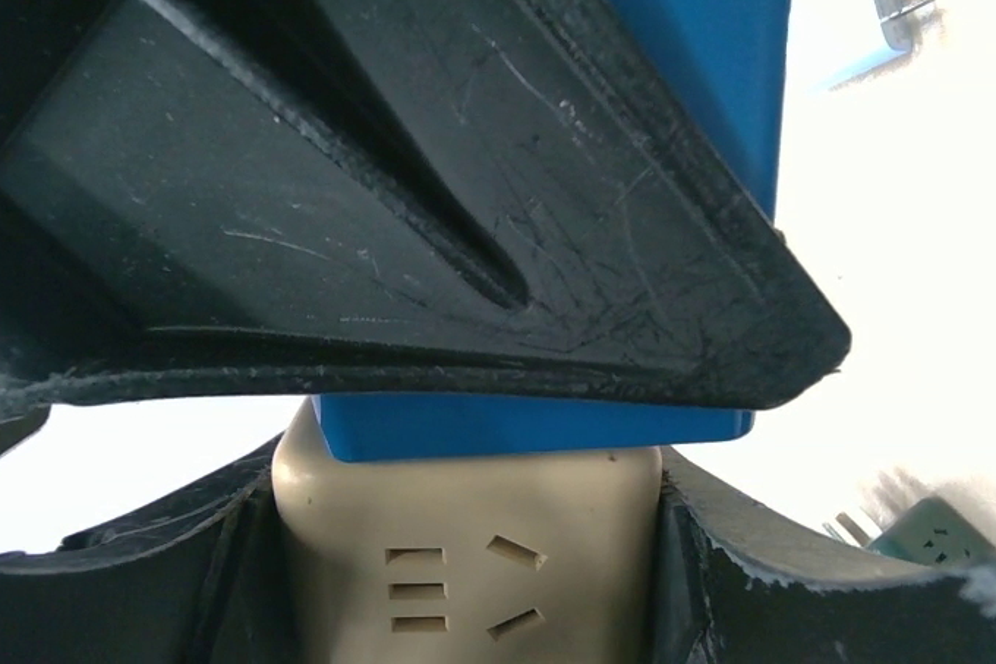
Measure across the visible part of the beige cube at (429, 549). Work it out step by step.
True span ~ 5.2 cm
Endpoints: (289, 532), (648, 577)
Apparent span = sqrt((648 - 289)**2 + (577 - 532)**2) = 362 px
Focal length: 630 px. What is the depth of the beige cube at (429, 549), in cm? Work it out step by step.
Distance from the camera = focal length * true span / apparent span = 630 * 5.2 / 362 = 9.0 cm
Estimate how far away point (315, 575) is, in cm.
8.8
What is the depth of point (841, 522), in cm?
34.0
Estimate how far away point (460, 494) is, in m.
0.084
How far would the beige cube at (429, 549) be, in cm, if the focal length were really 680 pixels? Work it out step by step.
Distance from the camera = focal length * true span / apparent span = 680 * 5.2 / 362 = 9.8 cm
